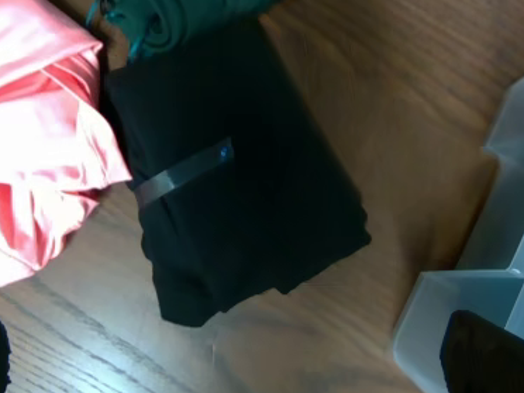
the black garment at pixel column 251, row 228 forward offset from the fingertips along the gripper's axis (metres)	0.16
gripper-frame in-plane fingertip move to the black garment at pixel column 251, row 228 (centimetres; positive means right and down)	(+2, +8)
